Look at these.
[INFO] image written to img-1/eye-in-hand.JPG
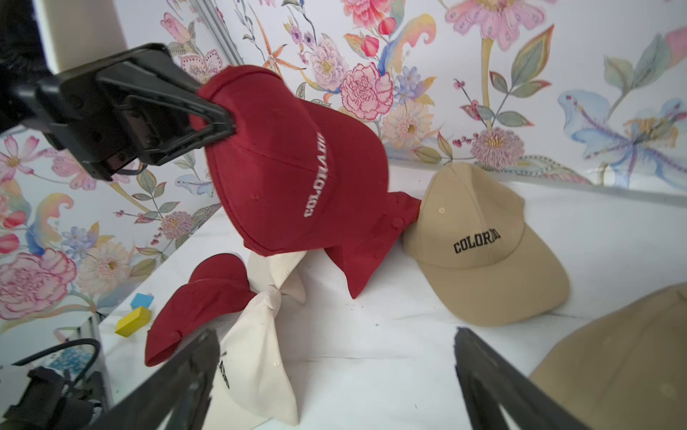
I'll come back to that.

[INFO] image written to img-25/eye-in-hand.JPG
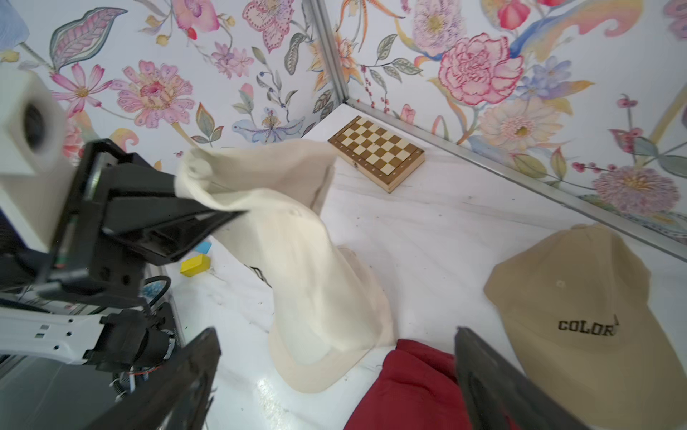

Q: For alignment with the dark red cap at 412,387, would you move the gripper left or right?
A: right
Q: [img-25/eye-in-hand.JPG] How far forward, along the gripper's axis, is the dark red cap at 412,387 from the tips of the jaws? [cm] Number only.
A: 10.4
